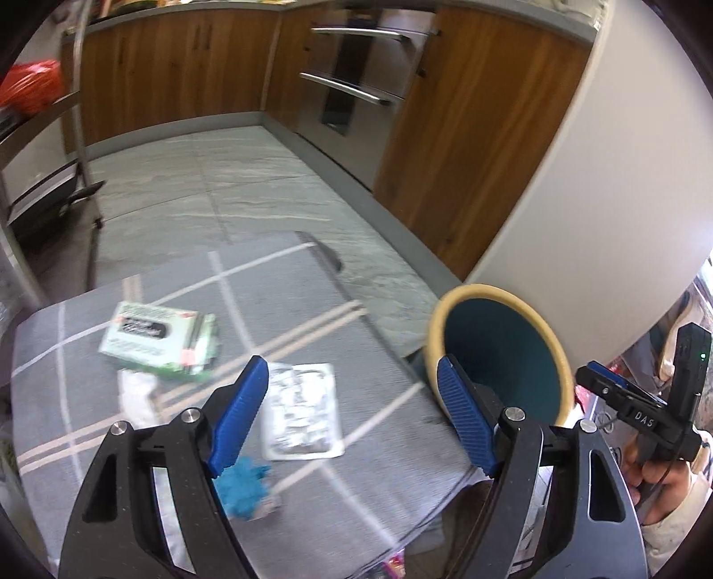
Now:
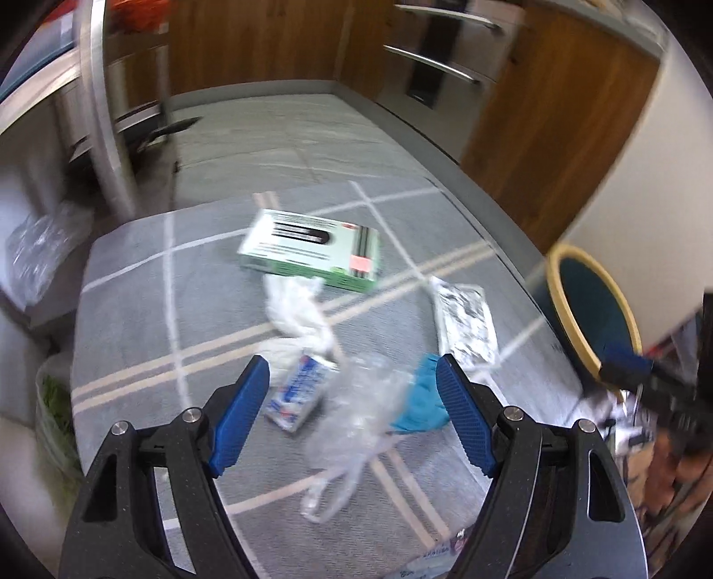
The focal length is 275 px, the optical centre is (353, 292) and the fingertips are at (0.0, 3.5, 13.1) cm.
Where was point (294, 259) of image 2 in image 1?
[135, 356]
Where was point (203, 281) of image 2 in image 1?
[83, 373]
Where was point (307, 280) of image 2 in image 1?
[145, 377]
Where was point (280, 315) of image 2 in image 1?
[125, 410]
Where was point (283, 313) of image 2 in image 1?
[126, 409]
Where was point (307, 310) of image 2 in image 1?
[143, 408]
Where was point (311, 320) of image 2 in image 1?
[147, 416]
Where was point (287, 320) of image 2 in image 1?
[130, 416]
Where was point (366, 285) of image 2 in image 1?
[197, 377]
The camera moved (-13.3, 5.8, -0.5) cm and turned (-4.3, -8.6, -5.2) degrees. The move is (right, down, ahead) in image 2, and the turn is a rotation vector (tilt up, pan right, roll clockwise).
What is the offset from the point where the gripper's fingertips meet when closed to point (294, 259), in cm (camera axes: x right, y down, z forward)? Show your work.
In image 1: (135, 356)
Lens distortion: too large to triangulate
Estimated depth ≈ 24.2 cm
Right of the camera = (x − centre x) × depth / focal length = (294 − 353) × 24.2 / 275 = -5.2 cm
Down from the camera = (y − centre y) × depth / focal length = (259 − 292) × 24.2 / 275 = -2.9 cm
From the fingertips = (right, down, depth) − fingertips = (-5.2, -2.9, 24.2) − (0.0, 3.5, 13.1) = (-5.2, -6.4, 11.1) cm
Between the fingers? no
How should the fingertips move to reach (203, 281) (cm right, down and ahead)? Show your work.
In image 1: (83, 373)
Lens distortion: too large to triangulate
Estimated depth ≈ 22.8 cm
Right of the camera ≈ -13.9 cm
Down from the camera ≈ -1.0 cm
From the fingertips = (right, down, depth) − fingertips = (-13.9, -1.0, 22.8) − (0.0, 3.5, 13.1) = (-13.9, -4.5, 9.7) cm
Between the fingers? no
